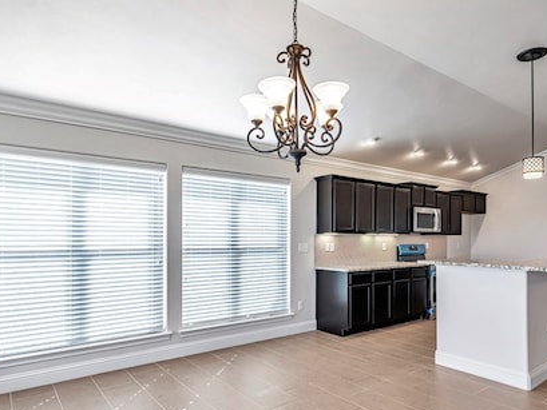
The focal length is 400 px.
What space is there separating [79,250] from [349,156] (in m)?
3.69

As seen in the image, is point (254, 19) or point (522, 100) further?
point (522, 100)

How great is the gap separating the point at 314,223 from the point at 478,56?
2787 mm

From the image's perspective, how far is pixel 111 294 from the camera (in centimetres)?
385

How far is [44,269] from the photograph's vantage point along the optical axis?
3512 mm

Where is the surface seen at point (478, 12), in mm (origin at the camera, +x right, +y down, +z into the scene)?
(1451, -1353, 2863)

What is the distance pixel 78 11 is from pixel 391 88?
110 inches

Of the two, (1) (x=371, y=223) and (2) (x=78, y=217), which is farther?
(1) (x=371, y=223)

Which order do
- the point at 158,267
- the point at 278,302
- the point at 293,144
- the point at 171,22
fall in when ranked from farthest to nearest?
the point at 278,302 > the point at 158,267 > the point at 171,22 > the point at 293,144

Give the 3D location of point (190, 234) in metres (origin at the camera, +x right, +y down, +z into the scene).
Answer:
(-0.91, 0.33, 4.39)

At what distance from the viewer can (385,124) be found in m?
4.76

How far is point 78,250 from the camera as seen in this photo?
3.69 m

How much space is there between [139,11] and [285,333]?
3.87m

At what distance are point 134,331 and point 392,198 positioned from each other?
4.08 metres

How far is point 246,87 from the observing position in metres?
3.64

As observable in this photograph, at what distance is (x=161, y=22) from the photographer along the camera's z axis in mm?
2784

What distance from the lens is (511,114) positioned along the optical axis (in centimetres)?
504

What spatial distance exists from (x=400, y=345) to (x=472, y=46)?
126 inches

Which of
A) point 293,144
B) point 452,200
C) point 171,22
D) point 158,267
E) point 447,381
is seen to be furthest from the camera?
point 452,200

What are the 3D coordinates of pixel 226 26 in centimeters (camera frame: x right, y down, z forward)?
(-32, -125, 291)

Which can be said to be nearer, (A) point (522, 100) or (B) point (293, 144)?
(B) point (293, 144)

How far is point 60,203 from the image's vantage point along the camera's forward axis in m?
3.64

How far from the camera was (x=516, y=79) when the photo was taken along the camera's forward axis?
13.1 feet
